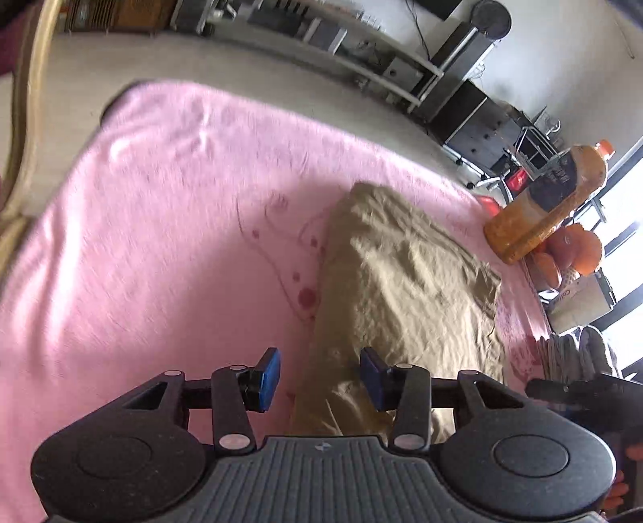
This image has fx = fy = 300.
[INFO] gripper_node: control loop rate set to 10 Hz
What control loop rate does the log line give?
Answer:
The control loop rate is 10 Hz.
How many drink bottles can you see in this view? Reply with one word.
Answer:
One
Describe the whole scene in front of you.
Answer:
A surface covered with a pink cloth fills most of the view, with a folded khaki-coloured cloth lying on it. To the right are a bottle of orange liquid, some round orange fruit and a stack of folded grey material near a bright window. My black gripper with blue tips is at the bottom, and grey shelving and dark furniture stand in the background.
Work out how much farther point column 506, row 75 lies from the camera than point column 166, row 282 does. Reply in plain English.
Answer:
The camera's distance to point column 506, row 75 is greater than its distance to point column 166, row 282 by 153.5 cm.
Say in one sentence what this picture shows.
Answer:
A black gripper with blue tips reaches over a pink-covered surface holding a folded khaki cloth, with a bottle of orange liquid and round orange fruit off to the right.
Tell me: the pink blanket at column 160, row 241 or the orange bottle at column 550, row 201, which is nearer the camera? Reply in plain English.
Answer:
Comparing how far the pink blanket at column 160, row 241 and the orange bottle at column 550, row 201 are from the camera, the nearer is the pink blanket.
